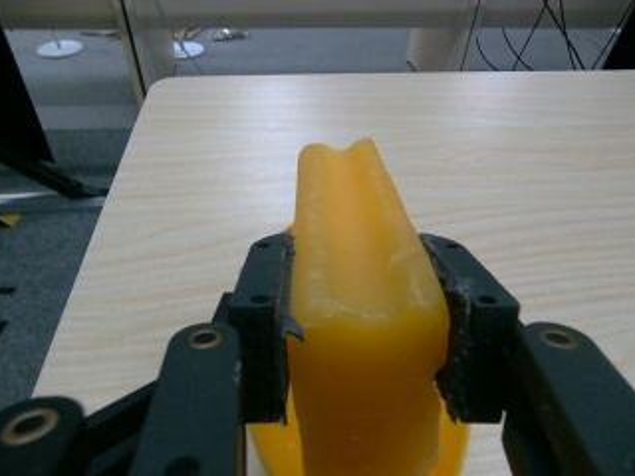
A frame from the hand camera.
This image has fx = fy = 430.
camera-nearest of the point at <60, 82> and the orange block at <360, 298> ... the orange block at <360, 298>
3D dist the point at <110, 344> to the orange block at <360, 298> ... 171mm
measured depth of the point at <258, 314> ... 75mm
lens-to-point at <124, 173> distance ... 308mm
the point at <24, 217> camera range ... 1194mm
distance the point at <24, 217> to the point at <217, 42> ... 1422mm
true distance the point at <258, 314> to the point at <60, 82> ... 2173mm
